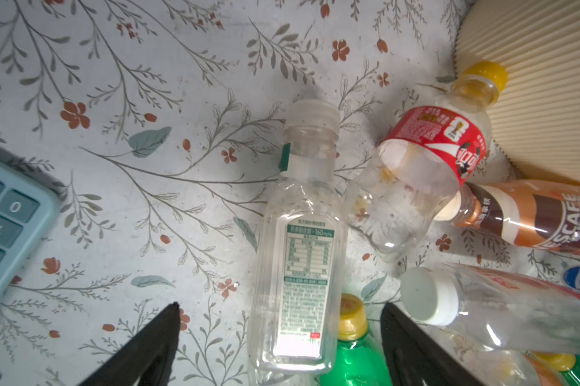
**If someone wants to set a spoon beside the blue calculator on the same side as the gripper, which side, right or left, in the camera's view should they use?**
right

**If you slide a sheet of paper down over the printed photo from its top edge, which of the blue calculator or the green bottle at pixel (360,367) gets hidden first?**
the blue calculator

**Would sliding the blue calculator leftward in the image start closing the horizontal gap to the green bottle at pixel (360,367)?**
no

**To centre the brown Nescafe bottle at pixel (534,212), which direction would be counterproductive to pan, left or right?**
left

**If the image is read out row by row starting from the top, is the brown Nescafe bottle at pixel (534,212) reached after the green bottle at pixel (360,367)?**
no

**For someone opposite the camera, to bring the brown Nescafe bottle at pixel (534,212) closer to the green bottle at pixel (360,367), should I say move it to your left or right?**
right

